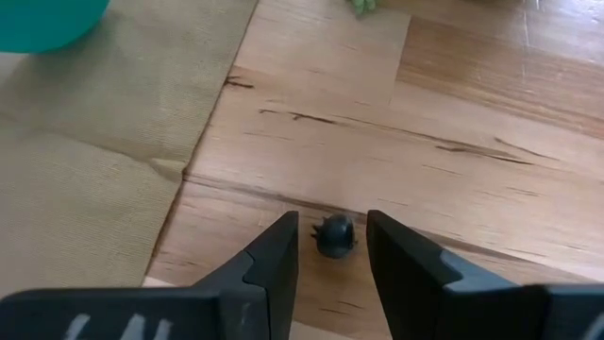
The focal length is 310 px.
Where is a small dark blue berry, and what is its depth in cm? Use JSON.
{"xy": [334, 235], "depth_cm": 11.0}
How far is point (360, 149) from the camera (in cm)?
12.3
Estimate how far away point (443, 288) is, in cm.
5.8
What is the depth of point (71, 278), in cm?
11.2
